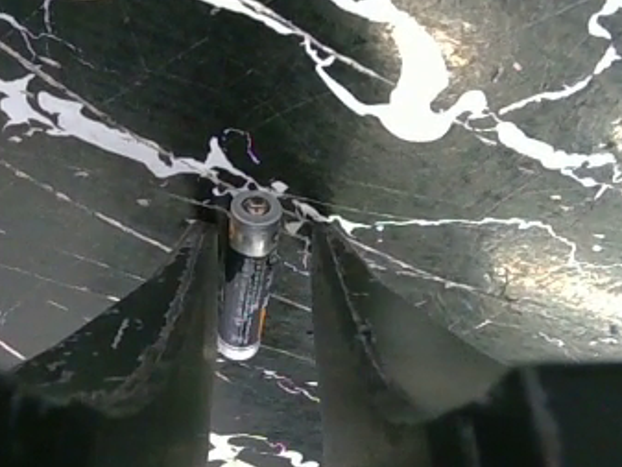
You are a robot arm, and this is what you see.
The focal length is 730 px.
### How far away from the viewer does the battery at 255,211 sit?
6 inches

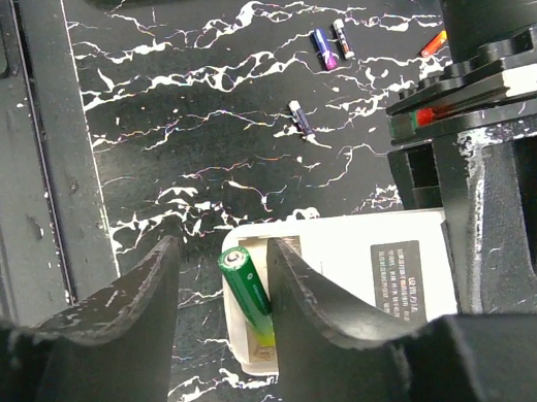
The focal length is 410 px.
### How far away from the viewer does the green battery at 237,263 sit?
5 inches

